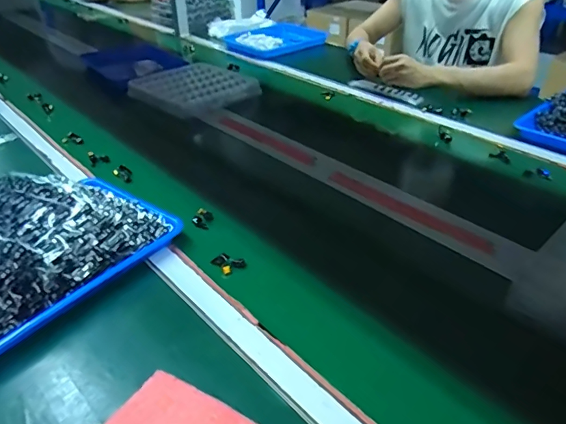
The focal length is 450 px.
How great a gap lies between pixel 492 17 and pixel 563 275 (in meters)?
0.952

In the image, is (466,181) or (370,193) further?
(466,181)

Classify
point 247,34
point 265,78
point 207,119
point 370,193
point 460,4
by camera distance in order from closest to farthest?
point 370,193 → point 207,119 → point 460,4 → point 265,78 → point 247,34

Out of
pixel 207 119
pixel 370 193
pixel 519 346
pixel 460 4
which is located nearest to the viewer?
pixel 370 193

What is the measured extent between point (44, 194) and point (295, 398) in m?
0.414

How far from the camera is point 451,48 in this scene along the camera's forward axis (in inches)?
50.78

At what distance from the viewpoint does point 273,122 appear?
81.82 inches

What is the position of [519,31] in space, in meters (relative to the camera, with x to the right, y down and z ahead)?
(0.586, -0.447, 1.124)

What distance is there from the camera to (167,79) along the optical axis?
1.162 meters

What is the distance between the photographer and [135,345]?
522mm

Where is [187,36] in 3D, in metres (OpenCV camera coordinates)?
(-0.339, -0.620, 1.604)

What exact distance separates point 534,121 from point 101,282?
3.038 ft

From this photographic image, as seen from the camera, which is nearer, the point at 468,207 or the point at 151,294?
the point at 151,294

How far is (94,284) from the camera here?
573 mm

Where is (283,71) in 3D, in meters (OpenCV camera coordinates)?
(0.001, -0.416, 1.345)

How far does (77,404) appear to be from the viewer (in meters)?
0.463

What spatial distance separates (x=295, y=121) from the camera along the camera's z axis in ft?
6.737

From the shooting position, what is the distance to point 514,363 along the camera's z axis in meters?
0.885

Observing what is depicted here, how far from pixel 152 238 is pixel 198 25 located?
1.316 meters

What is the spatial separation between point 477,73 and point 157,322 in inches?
37.39

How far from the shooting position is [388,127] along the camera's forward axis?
47.73 inches

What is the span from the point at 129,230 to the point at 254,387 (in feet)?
0.900
